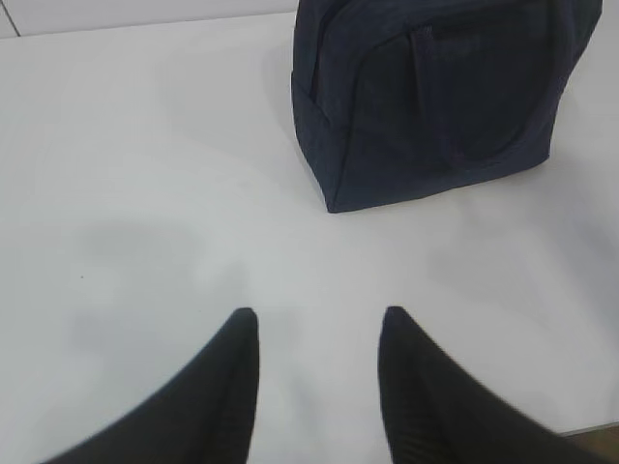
[request] Gripper-to-lunch bag near (435, 92) alignment offset, please.
[reply] 88mm to the right, 32mm up
[request] In the approach direction, what's the distance between the fingertips and the lunch bag near (435, 92)?
[reply] 256mm
